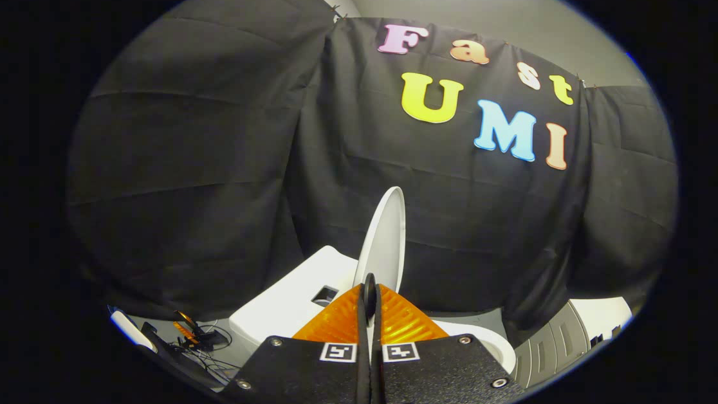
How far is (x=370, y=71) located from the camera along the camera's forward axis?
96.6cm

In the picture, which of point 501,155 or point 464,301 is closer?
point 501,155

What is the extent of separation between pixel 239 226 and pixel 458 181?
3.395 feet

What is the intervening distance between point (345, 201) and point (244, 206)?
19.69 inches

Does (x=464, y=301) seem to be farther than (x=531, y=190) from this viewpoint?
Yes

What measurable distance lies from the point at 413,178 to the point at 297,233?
0.728 m

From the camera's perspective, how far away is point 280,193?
1040mm

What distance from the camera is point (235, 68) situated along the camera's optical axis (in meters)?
0.585

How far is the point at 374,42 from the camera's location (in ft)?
3.139

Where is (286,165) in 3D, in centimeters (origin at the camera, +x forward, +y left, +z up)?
(104.5, 38.1, 22.0)

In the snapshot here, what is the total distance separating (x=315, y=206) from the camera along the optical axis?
3.499 ft

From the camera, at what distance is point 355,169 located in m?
1.035

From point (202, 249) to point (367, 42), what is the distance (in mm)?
1548

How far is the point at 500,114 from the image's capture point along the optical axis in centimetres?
84.3

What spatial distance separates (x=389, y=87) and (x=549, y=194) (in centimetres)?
111.0

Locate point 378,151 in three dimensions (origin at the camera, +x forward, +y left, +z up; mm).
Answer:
(1001, -93, 283)

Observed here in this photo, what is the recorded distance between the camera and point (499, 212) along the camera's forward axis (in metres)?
0.883

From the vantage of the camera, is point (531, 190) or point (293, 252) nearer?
point (531, 190)

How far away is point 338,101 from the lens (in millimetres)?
980

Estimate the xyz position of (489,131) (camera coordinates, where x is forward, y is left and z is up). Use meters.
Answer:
(0.867, -0.653, 0.413)

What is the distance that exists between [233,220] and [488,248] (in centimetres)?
122.0
